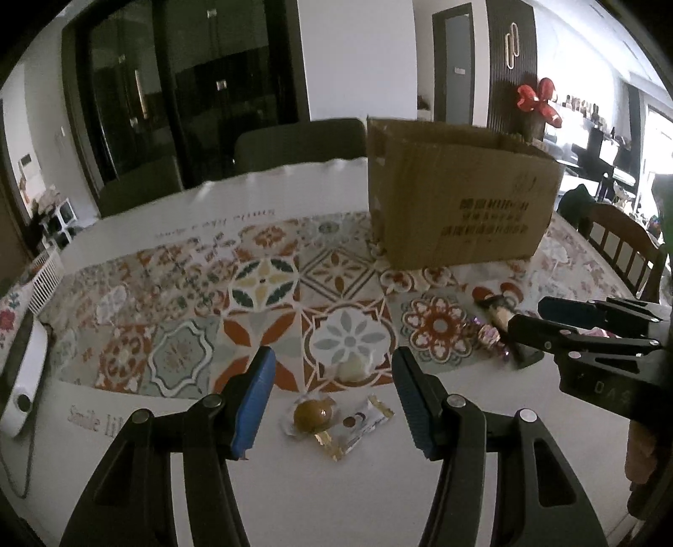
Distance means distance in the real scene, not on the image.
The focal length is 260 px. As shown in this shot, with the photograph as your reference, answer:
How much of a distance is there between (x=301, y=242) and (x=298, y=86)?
1132mm

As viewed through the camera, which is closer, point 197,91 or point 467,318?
point 467,318

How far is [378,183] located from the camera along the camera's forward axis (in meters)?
0.288

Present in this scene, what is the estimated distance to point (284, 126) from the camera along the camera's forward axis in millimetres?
587

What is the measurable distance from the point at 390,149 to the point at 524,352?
231mm

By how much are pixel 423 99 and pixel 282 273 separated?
3.801m

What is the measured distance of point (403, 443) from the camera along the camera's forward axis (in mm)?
161

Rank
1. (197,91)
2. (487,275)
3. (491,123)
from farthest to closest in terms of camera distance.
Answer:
(491,123) > (197,91) > (487,275)

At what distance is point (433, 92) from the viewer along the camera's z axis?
8.143ft

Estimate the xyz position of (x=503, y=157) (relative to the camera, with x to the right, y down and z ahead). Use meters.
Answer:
(0.167, -0.126, 0.190)

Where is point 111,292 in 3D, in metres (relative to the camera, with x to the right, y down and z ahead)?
(-0.375, 0.010, 0.316)

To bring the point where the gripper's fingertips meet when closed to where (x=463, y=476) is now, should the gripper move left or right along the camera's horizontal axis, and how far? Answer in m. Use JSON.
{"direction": "right", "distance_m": 0.032}

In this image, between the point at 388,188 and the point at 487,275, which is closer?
the point at 388,188

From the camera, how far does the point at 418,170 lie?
0.203m

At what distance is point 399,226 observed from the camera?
9.86 inches

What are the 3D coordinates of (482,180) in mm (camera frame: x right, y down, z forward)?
(148, -105, 210)

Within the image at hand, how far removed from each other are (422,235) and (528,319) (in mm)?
154

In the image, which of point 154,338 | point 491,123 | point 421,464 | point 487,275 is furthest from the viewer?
point 491,123

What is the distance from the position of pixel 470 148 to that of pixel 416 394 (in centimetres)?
21.5

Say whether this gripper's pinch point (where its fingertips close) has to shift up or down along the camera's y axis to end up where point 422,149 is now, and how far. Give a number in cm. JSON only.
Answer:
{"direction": "up", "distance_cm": 15.2}

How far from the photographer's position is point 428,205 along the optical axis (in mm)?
231

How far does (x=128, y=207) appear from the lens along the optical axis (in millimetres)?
603

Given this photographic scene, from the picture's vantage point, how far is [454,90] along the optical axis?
2274 mm

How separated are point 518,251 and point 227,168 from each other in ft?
4.995

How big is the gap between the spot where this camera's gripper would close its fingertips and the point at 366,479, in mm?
105

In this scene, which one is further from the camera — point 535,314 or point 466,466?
point 535,314

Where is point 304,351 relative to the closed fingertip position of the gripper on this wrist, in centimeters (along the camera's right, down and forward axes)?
(-2.6, 2.4, 9.7)
